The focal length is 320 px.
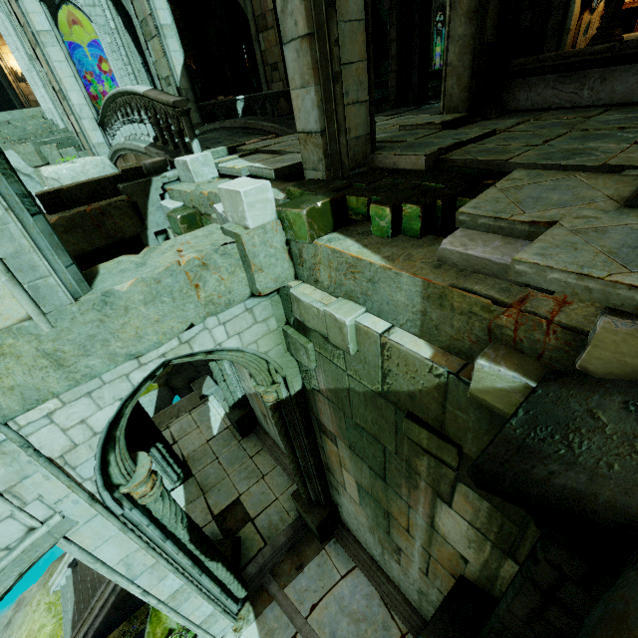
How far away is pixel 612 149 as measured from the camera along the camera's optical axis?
3057 millimetres

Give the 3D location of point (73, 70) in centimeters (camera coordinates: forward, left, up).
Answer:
(1164, 897, 908)

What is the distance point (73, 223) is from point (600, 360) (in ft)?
24.5

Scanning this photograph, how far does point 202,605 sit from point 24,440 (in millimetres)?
5048

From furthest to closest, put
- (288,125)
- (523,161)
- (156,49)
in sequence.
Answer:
(156,49) > (288,125) > (523,161)

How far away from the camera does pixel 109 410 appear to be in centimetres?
339

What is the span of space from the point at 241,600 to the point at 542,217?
30.1ft

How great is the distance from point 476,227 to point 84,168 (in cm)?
1513

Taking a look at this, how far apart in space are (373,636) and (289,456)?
3.99 meters

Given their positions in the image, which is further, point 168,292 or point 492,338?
point 168,292

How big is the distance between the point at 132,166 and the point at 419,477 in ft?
23.9

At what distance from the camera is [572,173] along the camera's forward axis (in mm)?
2561

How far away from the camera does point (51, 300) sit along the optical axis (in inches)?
107

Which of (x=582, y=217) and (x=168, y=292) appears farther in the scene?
(x=168, y=292)

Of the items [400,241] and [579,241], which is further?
[400,241]

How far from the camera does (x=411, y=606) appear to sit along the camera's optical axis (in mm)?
6508

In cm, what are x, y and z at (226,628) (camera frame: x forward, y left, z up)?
(670, 194, -650)

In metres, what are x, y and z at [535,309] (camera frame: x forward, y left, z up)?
(1.96, -1.33, 0.06)

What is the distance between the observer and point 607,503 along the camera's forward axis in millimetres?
1113

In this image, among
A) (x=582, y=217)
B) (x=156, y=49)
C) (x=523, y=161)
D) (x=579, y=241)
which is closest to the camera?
(x=579, y=241)

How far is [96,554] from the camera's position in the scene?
396 centimetres

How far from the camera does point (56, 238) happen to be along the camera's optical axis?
2.67m

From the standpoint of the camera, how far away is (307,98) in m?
3.82
